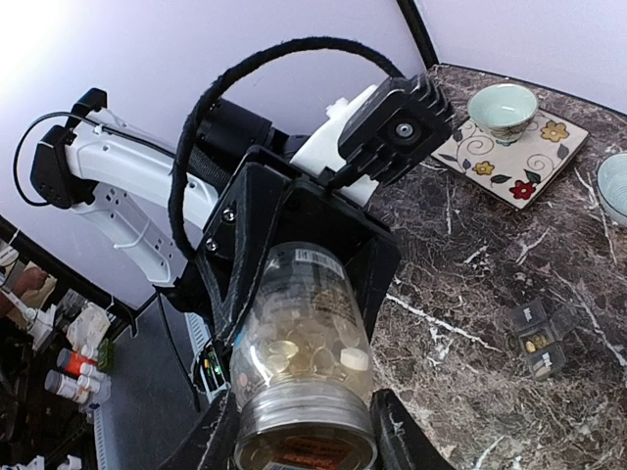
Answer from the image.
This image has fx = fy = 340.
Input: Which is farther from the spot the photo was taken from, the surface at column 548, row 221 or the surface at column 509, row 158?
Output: surface at column 509, row 158
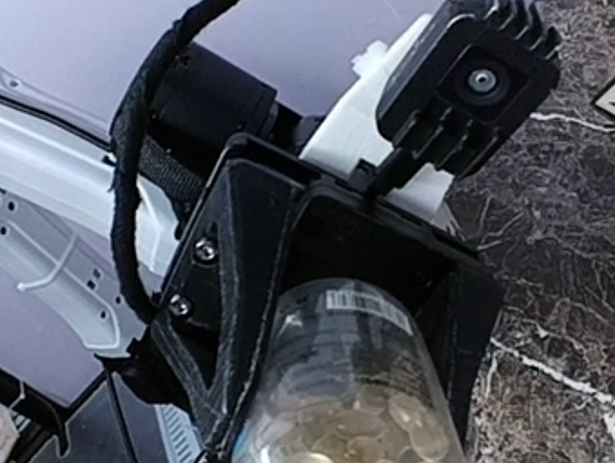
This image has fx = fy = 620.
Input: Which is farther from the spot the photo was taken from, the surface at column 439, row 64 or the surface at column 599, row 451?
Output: surface at column 599, row 451
